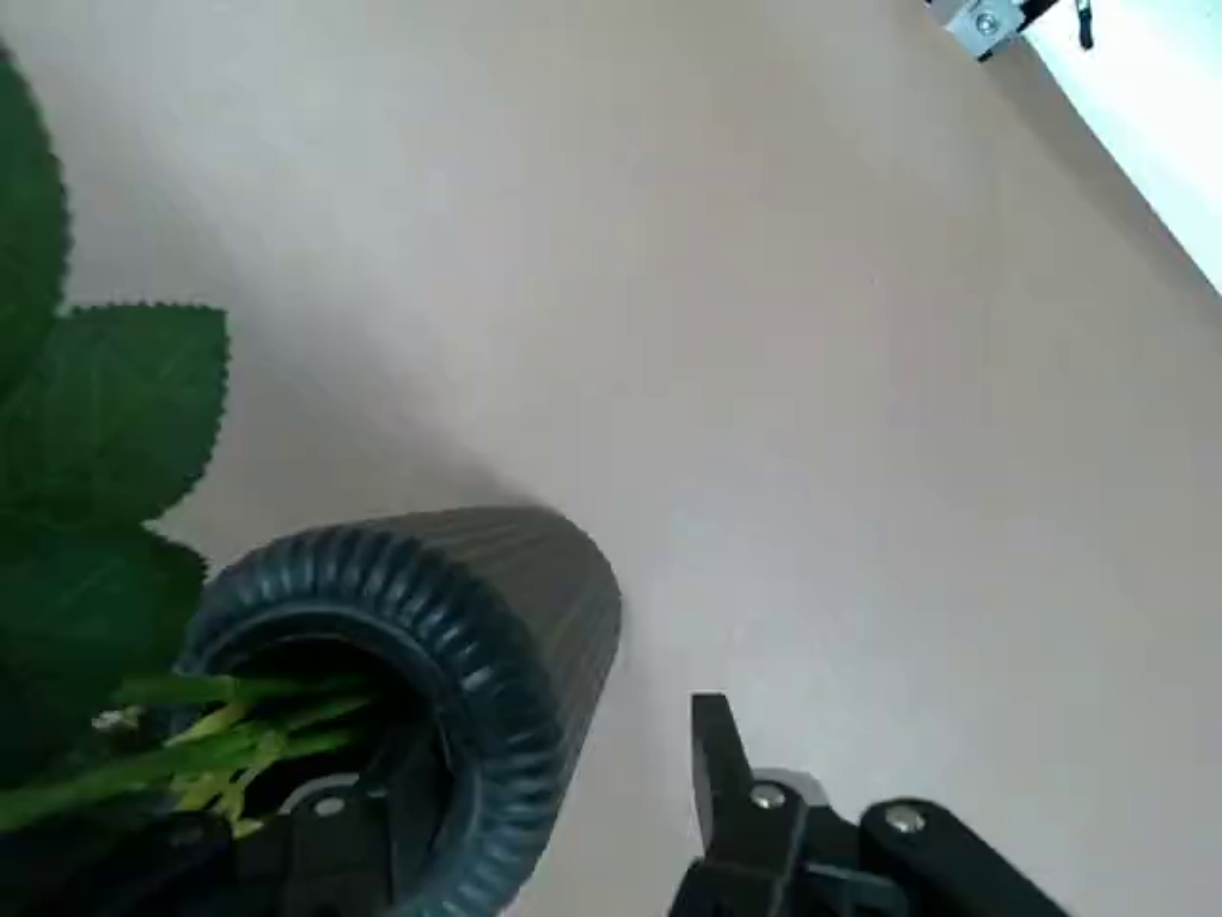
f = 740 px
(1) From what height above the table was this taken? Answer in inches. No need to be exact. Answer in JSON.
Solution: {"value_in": 14}
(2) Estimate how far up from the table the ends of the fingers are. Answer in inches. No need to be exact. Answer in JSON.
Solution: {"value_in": 8}
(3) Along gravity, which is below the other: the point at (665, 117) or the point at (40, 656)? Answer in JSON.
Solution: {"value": "point at (665, 117)"}
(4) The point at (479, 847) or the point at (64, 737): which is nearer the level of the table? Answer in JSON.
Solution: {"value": "point at (479, 847)"}
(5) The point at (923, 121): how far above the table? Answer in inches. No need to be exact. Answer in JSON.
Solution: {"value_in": 0}
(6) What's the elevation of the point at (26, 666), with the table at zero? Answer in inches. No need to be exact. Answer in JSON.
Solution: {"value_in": 10}
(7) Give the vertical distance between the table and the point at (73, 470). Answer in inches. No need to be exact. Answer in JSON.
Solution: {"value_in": 10}
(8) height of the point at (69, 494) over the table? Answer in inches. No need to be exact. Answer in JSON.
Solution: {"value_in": 10}
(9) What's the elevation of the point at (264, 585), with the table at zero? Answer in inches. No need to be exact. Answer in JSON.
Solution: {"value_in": 8}
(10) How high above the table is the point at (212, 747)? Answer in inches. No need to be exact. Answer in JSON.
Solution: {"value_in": 9}
